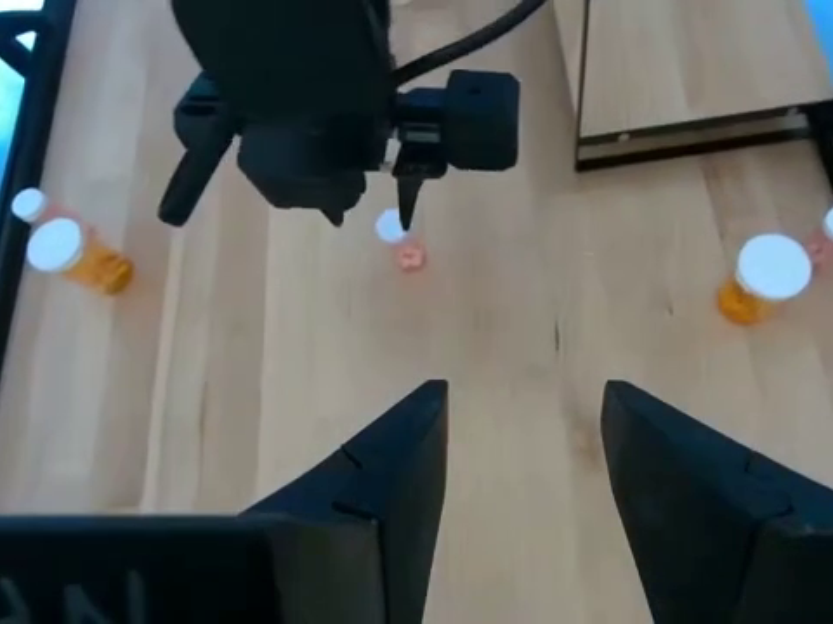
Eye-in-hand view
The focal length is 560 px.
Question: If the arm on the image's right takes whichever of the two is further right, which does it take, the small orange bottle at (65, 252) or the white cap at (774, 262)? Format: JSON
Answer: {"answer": "the white cap"}

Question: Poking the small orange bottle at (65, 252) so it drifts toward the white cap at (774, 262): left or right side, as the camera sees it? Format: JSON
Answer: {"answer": "left"}

